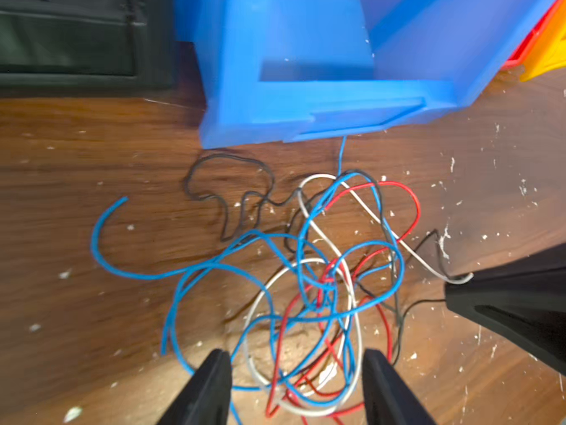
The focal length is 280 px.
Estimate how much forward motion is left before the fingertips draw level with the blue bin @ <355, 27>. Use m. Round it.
~0.17 metres.
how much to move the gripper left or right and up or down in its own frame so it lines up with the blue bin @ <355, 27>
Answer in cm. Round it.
5 centimetres to the right, 10 centimetres up.
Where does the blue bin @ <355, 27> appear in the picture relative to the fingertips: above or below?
Above.
